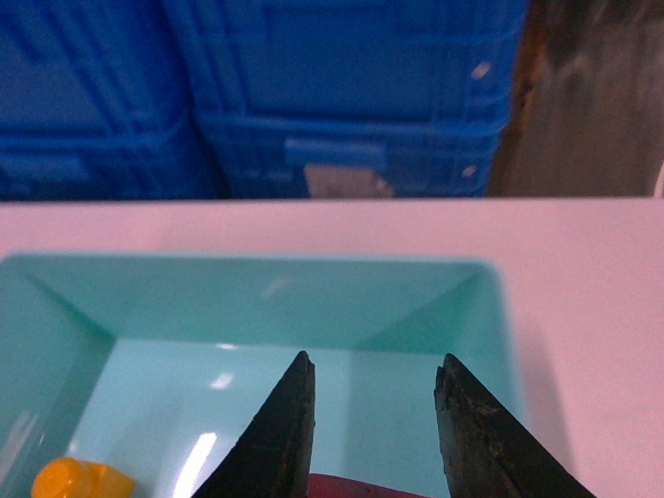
The depth at the blue box at pixel column 495, row 327 is 23.5 cm.
The depth at the surface at column 512, row 30 is 36.4 cm.
The depth at the surface at column 223, row 60 is 42.6 cm.
The depth at the surface at column 78, row 142 is 47.1 cm.
The depth at the surface at column 15, row 151 is 49.4 cm.
The depth at the surface at column 94, row 102 is 43.7 cm.
